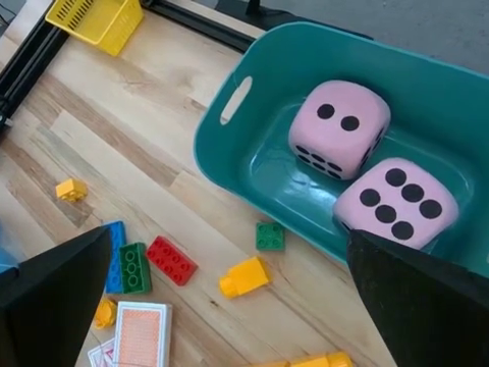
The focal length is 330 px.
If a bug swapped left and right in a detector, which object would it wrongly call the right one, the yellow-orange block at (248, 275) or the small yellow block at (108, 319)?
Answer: The small yellow block
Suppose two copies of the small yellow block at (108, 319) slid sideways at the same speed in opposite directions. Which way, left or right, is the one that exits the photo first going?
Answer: Left
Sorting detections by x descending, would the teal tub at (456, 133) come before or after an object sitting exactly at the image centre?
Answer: Before
